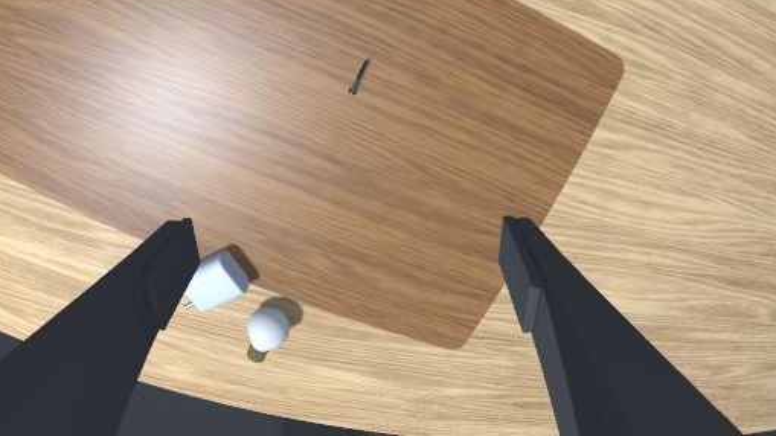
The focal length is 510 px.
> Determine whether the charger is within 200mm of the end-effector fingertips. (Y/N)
N
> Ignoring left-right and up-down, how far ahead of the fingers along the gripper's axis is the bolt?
239mm
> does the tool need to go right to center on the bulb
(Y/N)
N
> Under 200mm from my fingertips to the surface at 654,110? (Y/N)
N
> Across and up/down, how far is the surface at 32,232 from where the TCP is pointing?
316mm left and 148mm down
